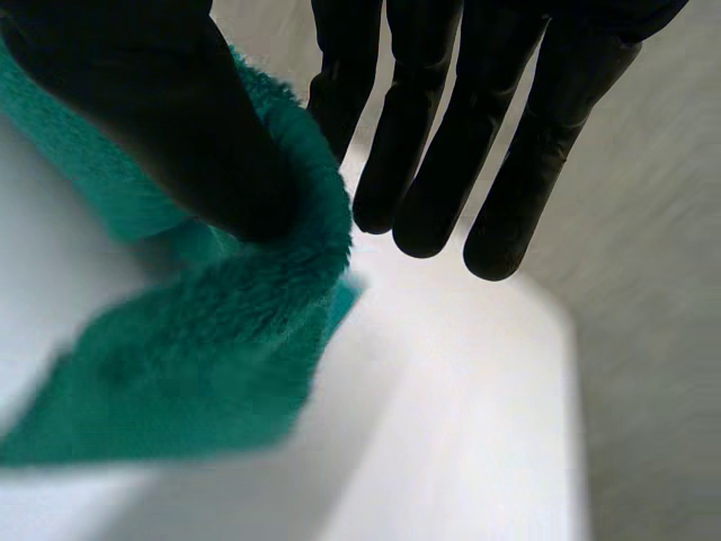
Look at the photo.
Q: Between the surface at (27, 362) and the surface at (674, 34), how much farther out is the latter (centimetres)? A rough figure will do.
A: 32 centimetres
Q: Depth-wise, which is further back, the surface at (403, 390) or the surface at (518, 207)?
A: the surface at (403, 390)
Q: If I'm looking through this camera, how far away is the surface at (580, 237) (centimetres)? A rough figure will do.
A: 66 centimetres
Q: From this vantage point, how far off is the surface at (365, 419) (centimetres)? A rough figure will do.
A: 29 centimetres
